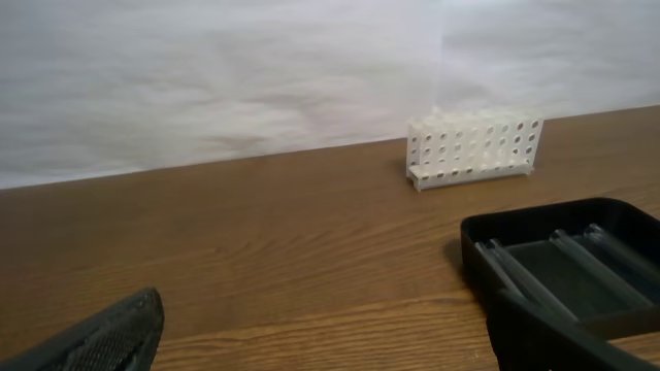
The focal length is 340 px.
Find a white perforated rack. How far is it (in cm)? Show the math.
Location: (468, 145)
Edges: (473, 111), (476, 179)
Apparent span = √((476 − 473)² + (179 − 111)²) = 68 px
Actual span ≈ 9.8 cm
Depth = focal length × actual span ÷ apparent span = 340 × 9.8 ÷ 68 = 49.0 cm
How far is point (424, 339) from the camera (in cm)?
27.3
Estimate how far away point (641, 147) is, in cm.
53.3
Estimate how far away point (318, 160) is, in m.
0.59
